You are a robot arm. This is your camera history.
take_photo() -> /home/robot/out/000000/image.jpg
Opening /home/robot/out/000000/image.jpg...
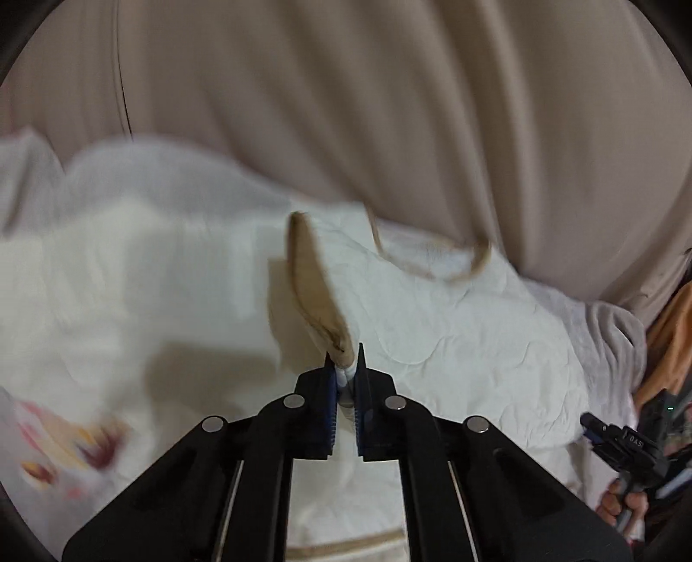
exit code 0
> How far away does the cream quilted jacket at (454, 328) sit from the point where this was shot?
24.9 cm
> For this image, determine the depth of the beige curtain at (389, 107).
22.1 cm
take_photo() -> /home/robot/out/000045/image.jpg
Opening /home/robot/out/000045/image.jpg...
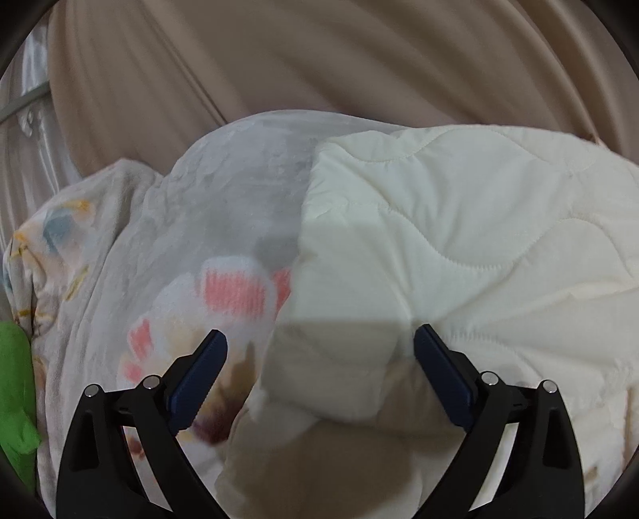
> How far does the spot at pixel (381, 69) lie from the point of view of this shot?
20.5 cm
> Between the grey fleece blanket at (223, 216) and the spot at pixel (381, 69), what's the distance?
23.5 cm
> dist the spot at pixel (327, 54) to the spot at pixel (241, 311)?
28.1 cm
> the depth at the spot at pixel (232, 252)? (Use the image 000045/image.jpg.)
19.8 cm
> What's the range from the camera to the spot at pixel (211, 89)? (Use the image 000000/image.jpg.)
19.8 cm
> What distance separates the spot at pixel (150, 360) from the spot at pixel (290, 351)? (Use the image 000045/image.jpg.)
13.6 cm
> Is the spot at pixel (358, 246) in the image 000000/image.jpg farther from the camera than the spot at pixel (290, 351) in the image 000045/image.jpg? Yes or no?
yes
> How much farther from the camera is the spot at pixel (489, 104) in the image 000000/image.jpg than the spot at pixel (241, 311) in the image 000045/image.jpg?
4.0 cm
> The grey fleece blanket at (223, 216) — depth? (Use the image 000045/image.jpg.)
21.9 cm
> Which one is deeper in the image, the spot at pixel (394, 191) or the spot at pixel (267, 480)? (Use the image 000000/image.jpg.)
the spot at pixel (394, 191)
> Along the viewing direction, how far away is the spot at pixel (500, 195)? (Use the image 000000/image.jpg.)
28.6 cm
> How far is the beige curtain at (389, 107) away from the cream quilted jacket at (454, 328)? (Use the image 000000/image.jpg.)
23.0 cm
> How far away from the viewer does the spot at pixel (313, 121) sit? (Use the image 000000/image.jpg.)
23.4 cm
